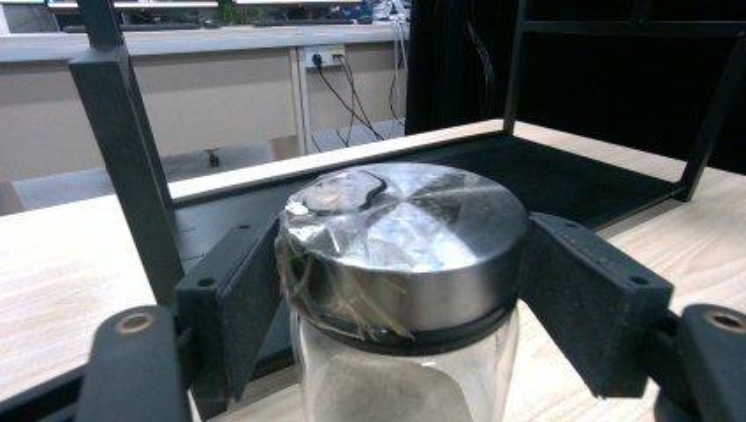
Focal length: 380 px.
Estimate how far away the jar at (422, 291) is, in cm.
7.9
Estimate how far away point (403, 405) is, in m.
0.072
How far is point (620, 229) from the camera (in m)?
0.284
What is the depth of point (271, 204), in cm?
30.7
